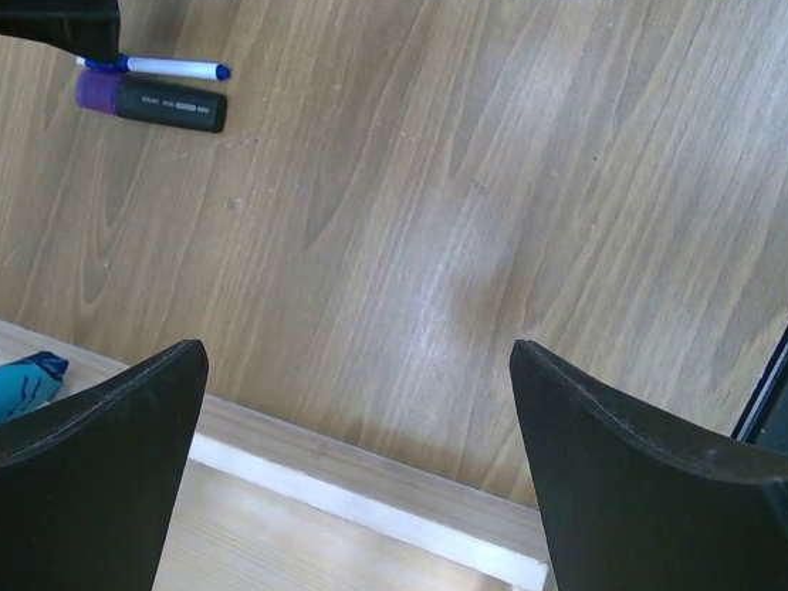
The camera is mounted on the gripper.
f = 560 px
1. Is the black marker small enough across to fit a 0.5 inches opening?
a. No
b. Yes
a
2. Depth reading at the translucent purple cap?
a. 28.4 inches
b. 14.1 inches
b
